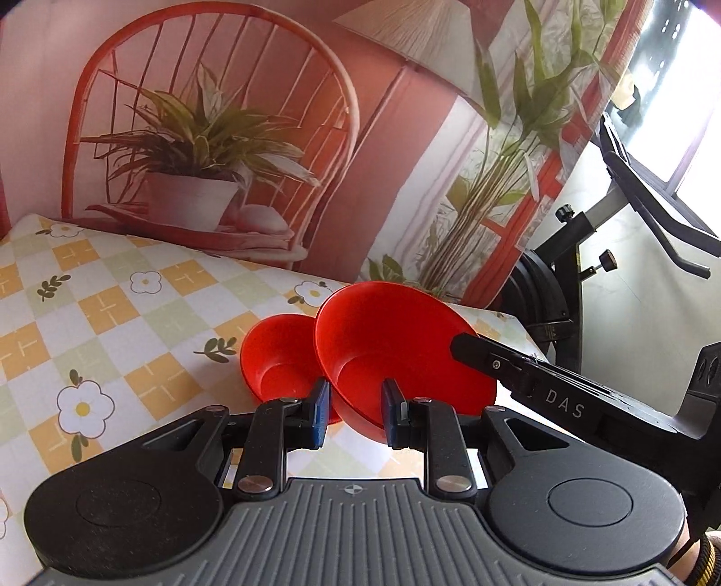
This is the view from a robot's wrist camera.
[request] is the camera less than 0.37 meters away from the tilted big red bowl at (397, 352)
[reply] yes
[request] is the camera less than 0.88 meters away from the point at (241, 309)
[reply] yes
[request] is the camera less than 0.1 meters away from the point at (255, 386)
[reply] no
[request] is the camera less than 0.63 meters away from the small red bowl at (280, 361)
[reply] yes
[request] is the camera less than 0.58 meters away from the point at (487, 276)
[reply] no
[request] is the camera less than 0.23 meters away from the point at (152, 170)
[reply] no
